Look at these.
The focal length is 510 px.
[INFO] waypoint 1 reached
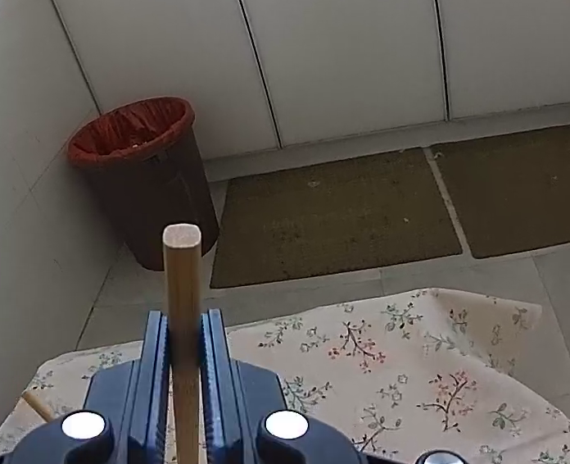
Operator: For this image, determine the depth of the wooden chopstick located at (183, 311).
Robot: 10.9 cm.
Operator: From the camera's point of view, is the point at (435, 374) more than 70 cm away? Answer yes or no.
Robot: No.
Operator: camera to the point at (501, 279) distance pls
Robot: 83.8 cm.
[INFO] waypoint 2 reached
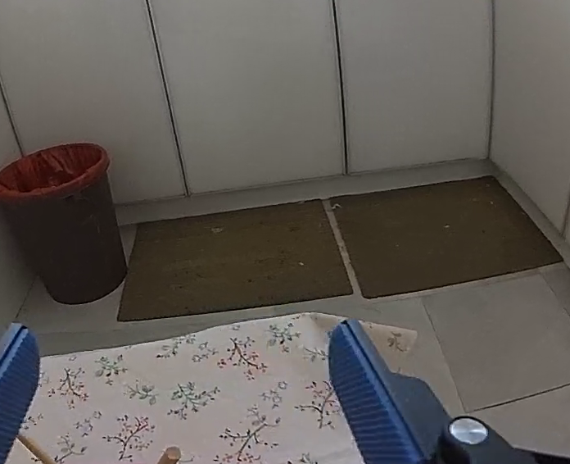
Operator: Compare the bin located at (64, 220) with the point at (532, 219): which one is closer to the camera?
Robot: The bin located at (64, 220).
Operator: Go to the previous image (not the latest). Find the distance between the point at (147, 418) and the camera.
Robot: 8.0 cm.
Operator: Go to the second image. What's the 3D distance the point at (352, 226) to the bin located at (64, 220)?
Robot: 66.2 cm.
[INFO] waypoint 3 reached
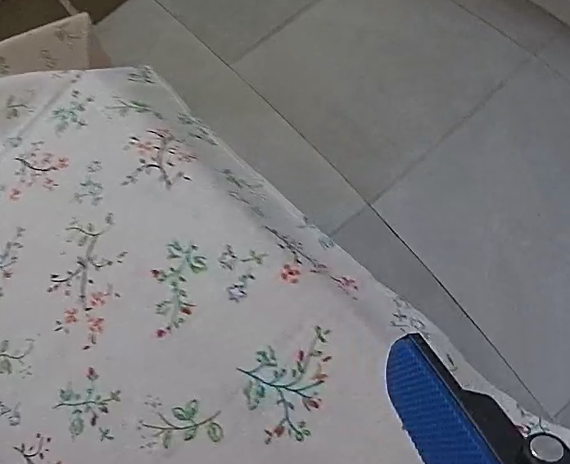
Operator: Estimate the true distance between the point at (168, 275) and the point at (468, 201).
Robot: 35.9 cm.
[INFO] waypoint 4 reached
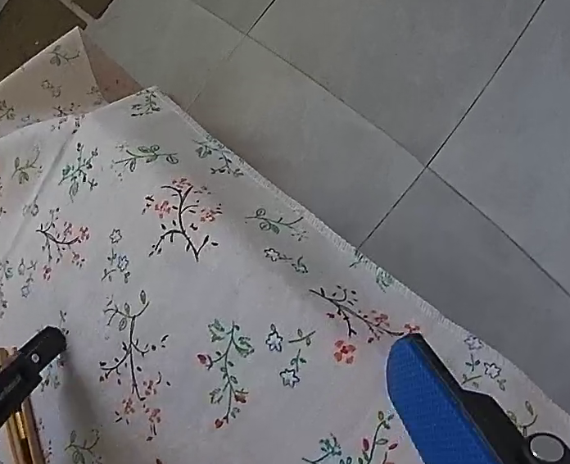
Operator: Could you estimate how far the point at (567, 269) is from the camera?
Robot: 40.4 cm.
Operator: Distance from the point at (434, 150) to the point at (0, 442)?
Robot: 46.2 cm.
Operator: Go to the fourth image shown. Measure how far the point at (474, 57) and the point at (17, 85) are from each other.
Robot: 47.2 cm.
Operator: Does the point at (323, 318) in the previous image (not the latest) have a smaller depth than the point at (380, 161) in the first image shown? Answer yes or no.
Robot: Yes.
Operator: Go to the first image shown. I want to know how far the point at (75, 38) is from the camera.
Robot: 98.5 cm.
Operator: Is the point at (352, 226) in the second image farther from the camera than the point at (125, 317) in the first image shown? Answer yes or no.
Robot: Yes.
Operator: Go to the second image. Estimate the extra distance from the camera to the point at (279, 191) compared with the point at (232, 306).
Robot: 26.0 cm.
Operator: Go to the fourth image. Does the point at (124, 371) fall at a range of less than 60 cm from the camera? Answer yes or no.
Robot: Yes.
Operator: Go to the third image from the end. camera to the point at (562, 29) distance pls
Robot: 80.8 cm.
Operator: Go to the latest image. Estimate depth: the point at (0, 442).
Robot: 31.5 cm.
